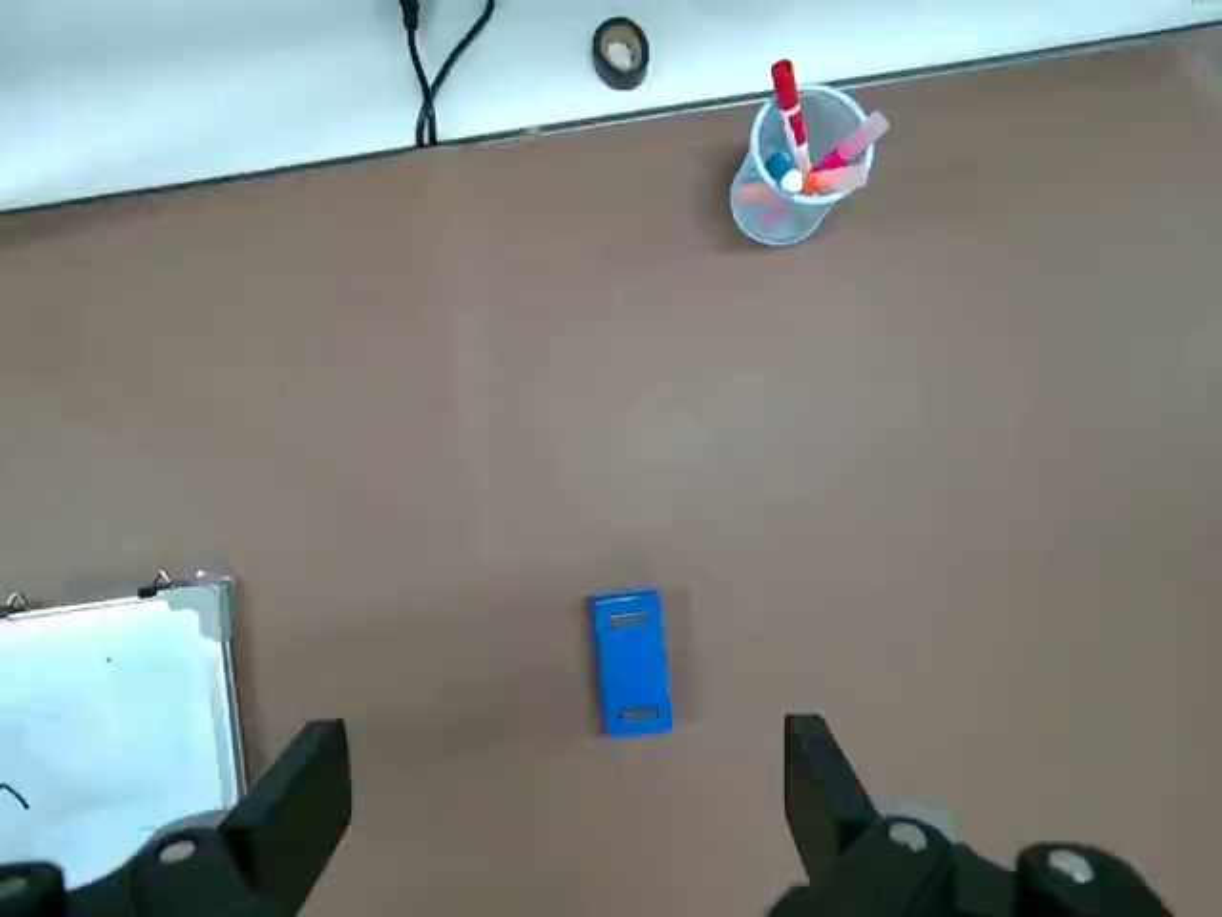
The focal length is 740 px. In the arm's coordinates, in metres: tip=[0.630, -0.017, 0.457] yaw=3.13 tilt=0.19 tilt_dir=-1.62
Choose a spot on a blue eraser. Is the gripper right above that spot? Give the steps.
Blue eraser: pixel (631, 635)
Spot straight below the gripper: (601, 571)
Gap right in the picture ≈ 0.023 m
Gap up in the picture ≈ -0.046 m
Picture right, in the arm's axes = (cos(yaw), sin(yaw)) = (cos(3.13), sin(3.13)) = (-1.000, 0.012)
Picture up, in the arm's axes = (-sin(yaw), cos(yaw)) = (-0.012, -1.000)
Move = gap right · picture right + gap up · picture up = 0.023 · (-1.000, 0.012) + (-0.046) · (-0.012, -1.000) = (-0.022, 0.046) m
New position = tip + move = (0.630, -0.017) + (-0.022, 0.046) = (0.608, 0.029) m
Distance to move = √((-0.022)² + 0.046²) = 0.051 m
Lined up (within 0.02 m)? 0.051 ≥ 0.02, so no
